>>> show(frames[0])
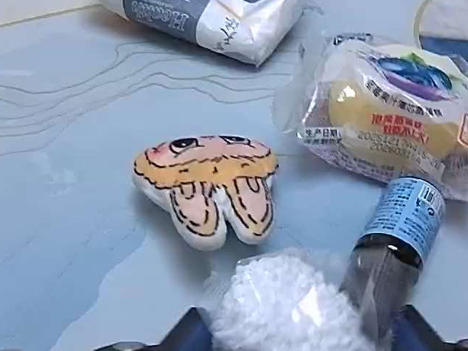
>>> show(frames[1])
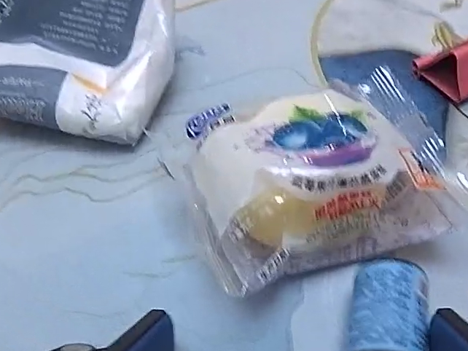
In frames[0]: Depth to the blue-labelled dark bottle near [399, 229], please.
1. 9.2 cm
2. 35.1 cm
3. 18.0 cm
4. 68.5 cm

3. 18.0 cm

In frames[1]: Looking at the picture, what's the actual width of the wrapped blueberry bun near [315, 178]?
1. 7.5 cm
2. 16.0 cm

1. 7.5 cm

